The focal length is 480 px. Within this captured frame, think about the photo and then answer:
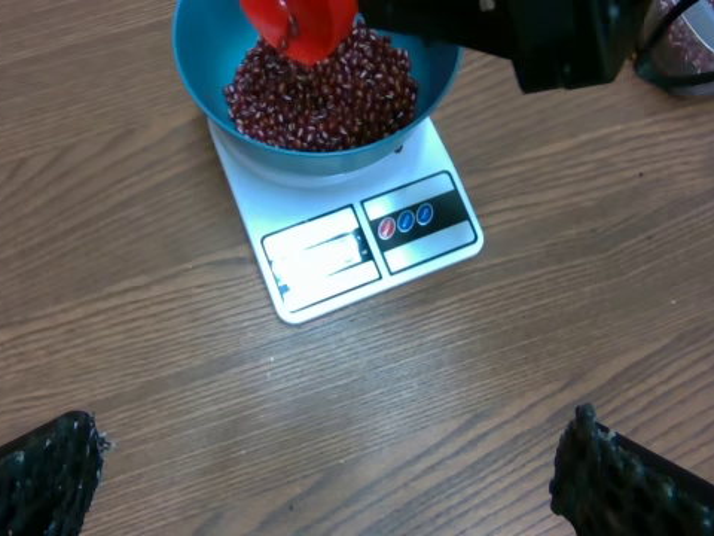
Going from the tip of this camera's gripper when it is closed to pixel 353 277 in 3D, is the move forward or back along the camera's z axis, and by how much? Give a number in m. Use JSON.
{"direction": "forward", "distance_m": 0.231}

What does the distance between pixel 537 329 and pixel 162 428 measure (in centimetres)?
26.1

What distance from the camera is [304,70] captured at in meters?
0.324

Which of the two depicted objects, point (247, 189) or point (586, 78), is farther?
point (247, 189)

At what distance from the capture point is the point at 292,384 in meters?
0.320

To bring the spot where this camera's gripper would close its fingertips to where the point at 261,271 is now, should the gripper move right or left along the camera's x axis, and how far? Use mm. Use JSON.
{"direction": "left", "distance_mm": 59}

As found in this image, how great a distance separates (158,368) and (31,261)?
0.400 ft

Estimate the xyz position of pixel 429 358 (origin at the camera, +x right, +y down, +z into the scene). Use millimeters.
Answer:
(49, 61, 331)

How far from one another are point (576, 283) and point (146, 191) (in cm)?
32.0

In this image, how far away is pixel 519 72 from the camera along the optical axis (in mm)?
151

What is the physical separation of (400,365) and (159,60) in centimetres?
30.4

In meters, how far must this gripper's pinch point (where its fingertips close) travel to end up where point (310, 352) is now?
0.234

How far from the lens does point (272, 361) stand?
32.3 centimetres

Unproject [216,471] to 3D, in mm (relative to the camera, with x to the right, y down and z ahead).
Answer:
(-90, 129, 303)

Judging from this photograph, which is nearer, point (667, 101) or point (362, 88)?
point (362, 88)

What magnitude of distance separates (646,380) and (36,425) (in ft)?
1.338

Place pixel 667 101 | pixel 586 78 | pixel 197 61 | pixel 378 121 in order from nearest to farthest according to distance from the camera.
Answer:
pixel 586 78 < pixel 197 61 < pixel 378 121 < pixel 667 101

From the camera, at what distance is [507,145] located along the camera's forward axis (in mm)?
378

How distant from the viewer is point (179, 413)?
0.311m

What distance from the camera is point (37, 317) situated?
32.1 cm

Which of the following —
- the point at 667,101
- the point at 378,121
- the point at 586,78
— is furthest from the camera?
the point at 667,101

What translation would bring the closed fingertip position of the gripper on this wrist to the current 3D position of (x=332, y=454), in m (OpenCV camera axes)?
(-0.011, 0.086, 0.215)

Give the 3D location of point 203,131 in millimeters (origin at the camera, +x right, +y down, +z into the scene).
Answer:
(-118, -105, 366)

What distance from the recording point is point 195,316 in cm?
32.8

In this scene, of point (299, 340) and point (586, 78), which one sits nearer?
point (586, 78)

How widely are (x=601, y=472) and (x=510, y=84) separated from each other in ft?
1.210

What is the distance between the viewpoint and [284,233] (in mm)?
326
